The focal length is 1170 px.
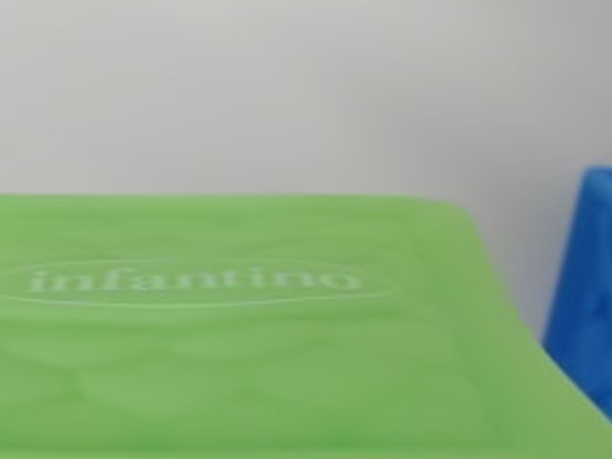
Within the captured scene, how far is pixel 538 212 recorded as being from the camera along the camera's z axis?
0.945 ft

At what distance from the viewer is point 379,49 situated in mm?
272

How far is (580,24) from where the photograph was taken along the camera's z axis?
0.902 feet

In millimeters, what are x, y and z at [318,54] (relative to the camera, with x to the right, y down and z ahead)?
(3, -40, 271)

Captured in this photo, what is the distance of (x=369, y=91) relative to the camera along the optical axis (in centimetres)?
27.5

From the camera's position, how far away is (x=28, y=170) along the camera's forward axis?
273 millimetres

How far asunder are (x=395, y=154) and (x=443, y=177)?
0.043 ft

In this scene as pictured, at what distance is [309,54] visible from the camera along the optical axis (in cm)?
27.1

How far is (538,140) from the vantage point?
0.28 meters

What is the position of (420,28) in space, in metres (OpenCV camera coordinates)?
(0.026, -0.046, 0.272)

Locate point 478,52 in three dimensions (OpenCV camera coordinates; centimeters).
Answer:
(4.0, -4.1, 27.5)

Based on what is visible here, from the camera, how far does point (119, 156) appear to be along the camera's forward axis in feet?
0.90

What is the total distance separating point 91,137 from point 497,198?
0.10 m

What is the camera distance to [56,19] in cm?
26.3
